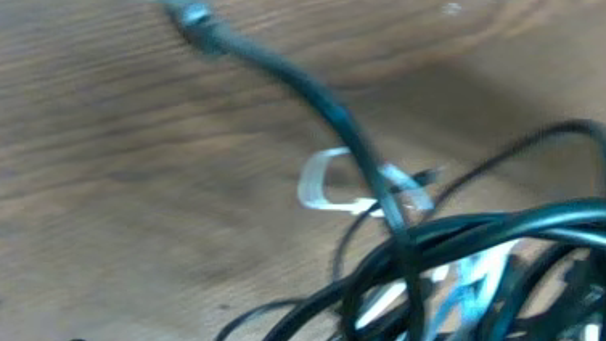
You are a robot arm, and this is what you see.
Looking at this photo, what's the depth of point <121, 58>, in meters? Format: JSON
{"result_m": 0.377}
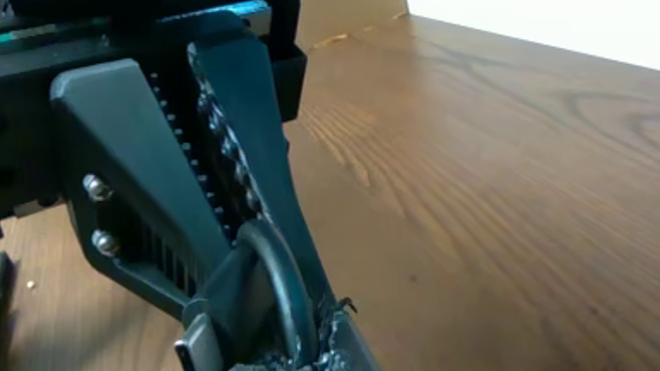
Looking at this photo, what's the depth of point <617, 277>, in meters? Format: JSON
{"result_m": 0.391}
